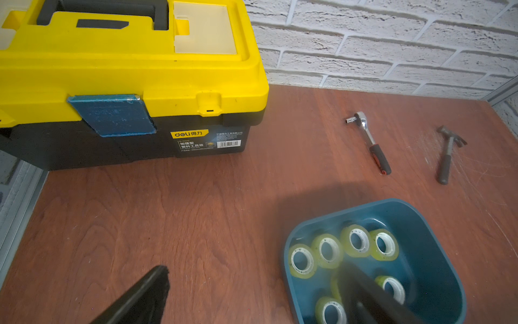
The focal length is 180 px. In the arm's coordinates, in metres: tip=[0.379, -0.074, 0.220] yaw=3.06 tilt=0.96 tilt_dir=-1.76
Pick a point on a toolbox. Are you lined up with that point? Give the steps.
Toolbox: pixel (130, 80)
Spot straight below the gripper: (235, 269)
Gap right in the picture ≈ -0.121 m
Gap up in the picture ≈ 0.160 m
Picture right, in the arm's axes = (cos(yaw), sin(yaw)) = (cos(3.06), sin(3.06)) = (-0.997, 0.082)
Picture up, in the arm's axes = (-sin(yaw), cos(yaw)) = (-0.082, -0.997)
Move = gap right × picture right + gap up × picture up = -0.121 × (-0.997, 0.082) + 0.160 × (-0.082, -0.997) = (0.108, -0.169) m
New position = tip + move = (0.379, -0.074) + (0.108, -0.169) = (0.487, -0.243) m
Distance to move = √(0.108² + (-0.169)²) = 0.201 m
Lined up (within 0.02 m)? 0.201 ≥ 0.02, so no
